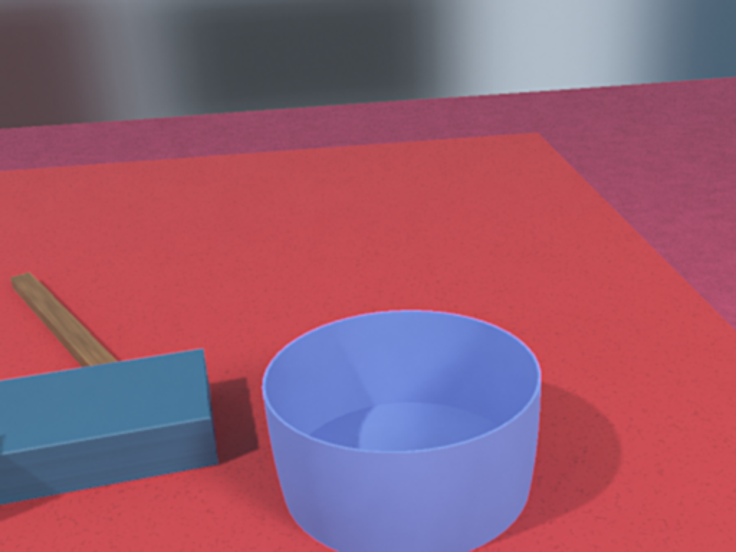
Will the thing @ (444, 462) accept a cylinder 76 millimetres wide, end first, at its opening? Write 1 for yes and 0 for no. 1
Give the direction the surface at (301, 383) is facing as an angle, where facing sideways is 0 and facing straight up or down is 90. 3 degrees
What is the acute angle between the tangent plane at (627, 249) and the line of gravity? 90 degrees
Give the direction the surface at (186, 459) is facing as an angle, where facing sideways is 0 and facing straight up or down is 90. 0 degrees
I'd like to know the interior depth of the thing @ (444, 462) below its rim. 53 millimetres
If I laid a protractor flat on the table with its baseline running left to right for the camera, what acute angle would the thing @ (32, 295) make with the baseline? 54 degrees
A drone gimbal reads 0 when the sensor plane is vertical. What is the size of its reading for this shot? 23 degrees
